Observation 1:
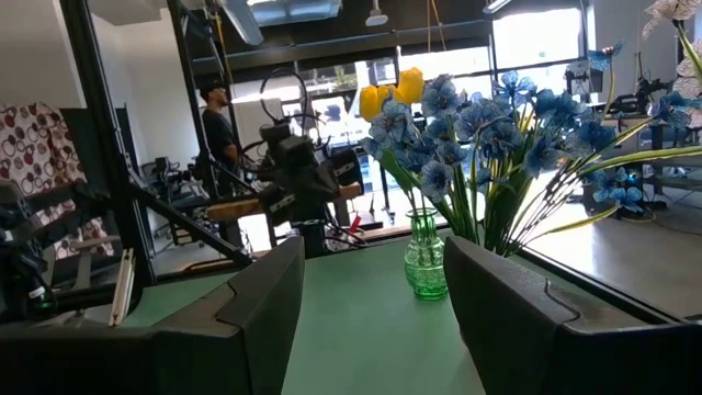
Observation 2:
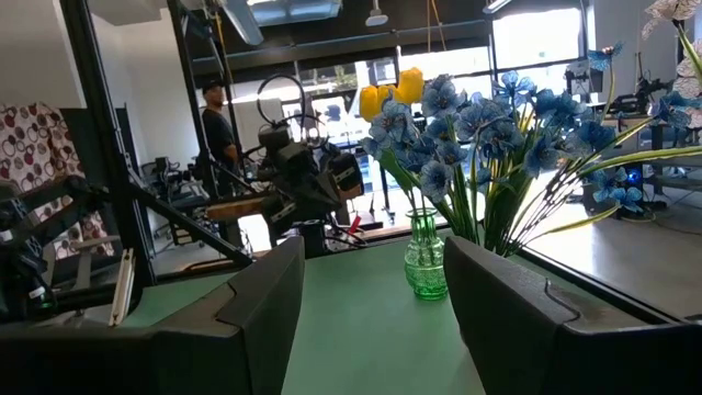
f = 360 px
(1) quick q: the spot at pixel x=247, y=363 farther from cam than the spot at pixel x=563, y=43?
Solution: No
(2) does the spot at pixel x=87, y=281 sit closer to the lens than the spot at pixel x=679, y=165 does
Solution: Yes
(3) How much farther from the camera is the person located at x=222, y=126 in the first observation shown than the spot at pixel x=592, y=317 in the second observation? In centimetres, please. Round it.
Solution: 280 cm
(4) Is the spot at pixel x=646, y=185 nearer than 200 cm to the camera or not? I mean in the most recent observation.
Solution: No
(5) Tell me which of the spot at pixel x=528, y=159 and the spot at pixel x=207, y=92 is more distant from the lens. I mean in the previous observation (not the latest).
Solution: The spot at pixel x=207, y=92
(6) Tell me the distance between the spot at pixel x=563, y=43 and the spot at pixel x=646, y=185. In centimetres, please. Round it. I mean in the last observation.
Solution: 236 cm
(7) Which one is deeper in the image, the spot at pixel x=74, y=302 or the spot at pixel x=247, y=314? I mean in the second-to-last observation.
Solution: The spot at pixel x=74, y=302
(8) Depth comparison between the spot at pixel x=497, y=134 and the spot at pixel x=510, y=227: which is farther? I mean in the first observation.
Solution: The spot at pixel x=510, y=227
